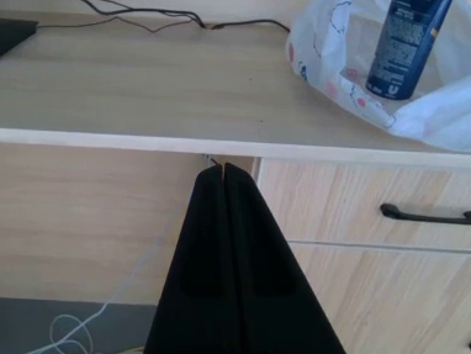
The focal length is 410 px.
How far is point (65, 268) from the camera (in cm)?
127.8
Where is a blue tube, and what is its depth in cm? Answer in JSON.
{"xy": [396, 75], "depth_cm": 49.0}
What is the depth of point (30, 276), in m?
1.299
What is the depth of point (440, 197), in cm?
50.3
